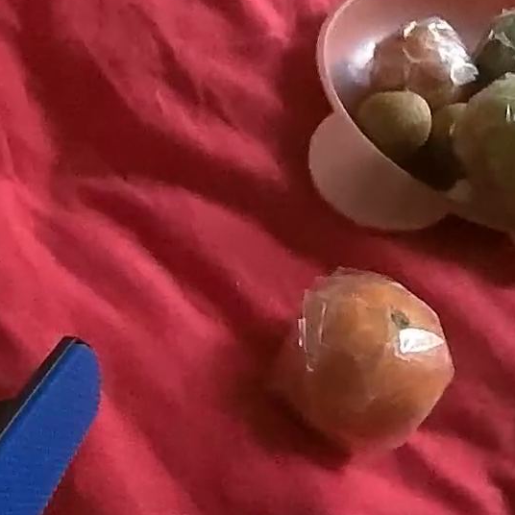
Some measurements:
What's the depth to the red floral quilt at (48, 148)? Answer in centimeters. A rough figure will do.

Its depth is about 18 centimeters.

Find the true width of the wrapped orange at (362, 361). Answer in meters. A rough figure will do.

That'd be about 0.04 meters.

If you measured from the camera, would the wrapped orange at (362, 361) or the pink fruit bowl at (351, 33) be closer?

Pretty sure it's the wrapped orange.

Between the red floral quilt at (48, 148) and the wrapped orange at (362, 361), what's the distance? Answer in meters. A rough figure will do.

Straight line: 0.13 meters.

